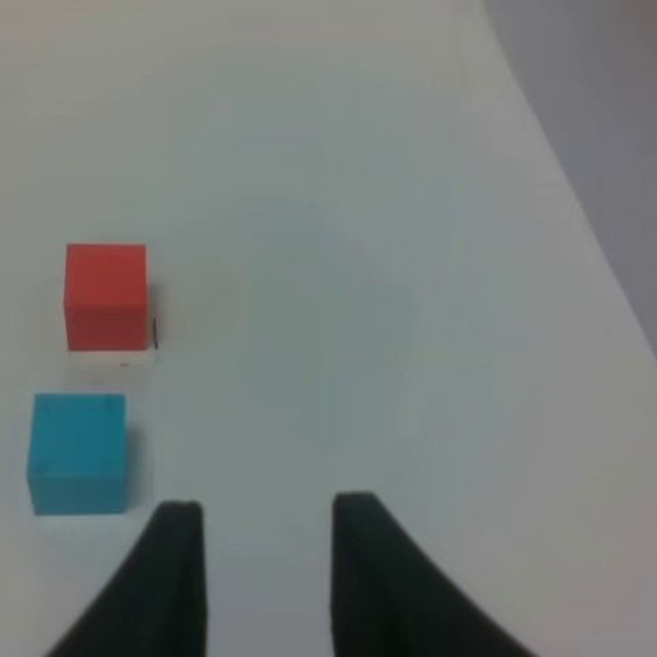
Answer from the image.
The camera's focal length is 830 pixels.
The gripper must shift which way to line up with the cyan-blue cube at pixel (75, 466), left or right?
left
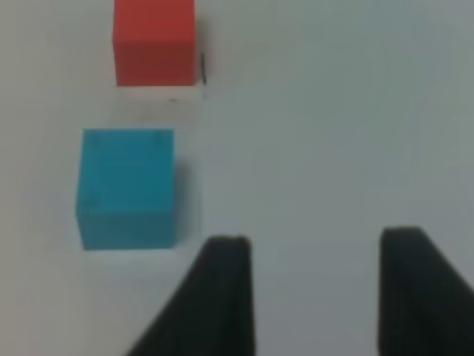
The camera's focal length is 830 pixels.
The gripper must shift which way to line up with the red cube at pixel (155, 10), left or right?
left
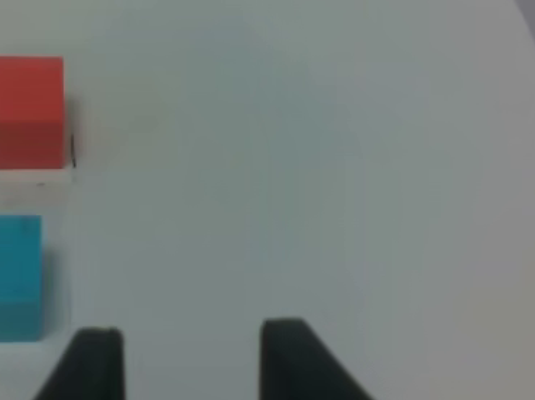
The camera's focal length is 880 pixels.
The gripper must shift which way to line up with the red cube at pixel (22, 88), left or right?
left
